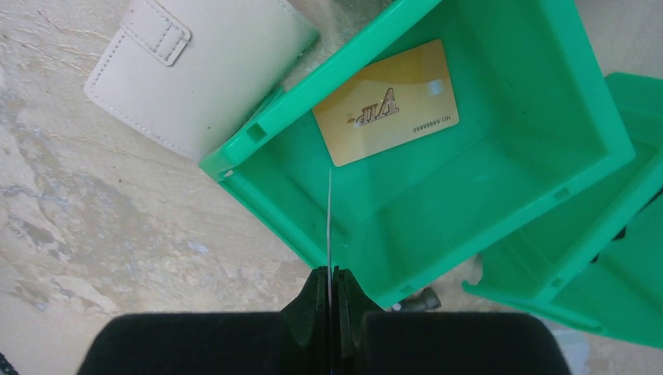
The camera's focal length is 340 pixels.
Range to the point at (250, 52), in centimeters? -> 16.9 centimeters
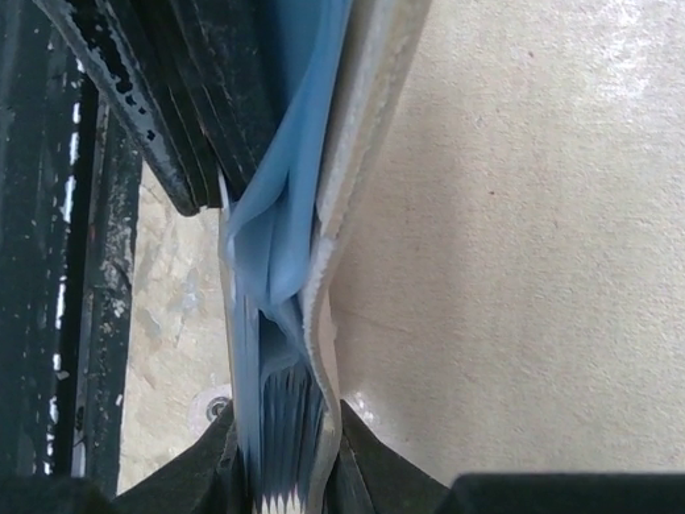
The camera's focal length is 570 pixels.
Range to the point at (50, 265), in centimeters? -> 23.8 centimeters
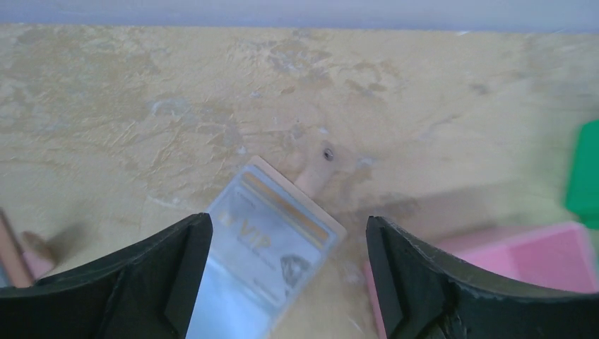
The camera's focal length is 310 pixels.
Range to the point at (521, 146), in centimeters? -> 32.1 centimeters
